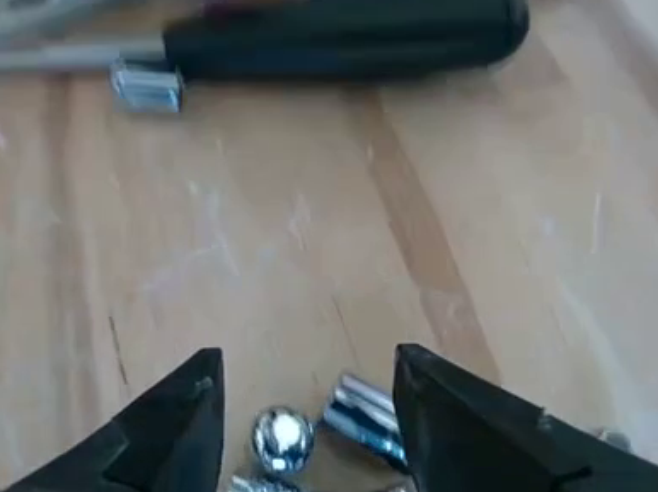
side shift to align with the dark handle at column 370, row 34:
2.6 centimetres right.
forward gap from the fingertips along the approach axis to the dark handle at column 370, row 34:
9.3 centimetres.
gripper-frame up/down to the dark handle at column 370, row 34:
6.7 centimetres up.
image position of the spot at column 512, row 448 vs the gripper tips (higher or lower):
Lower.
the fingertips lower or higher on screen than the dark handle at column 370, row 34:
Lower.
